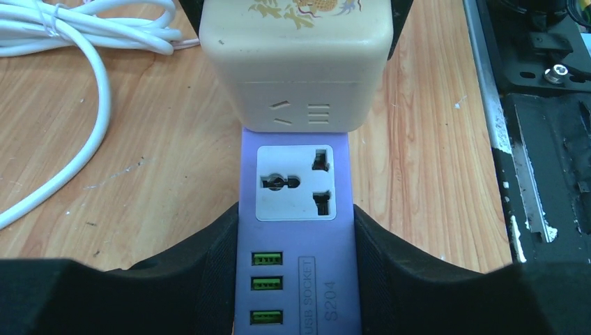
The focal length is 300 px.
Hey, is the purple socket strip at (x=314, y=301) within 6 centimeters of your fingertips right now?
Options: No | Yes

Yes

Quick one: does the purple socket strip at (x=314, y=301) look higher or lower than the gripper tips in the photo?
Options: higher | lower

lower

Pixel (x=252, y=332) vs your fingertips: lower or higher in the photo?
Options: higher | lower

lower

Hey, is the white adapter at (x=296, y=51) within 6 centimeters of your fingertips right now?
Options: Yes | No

No

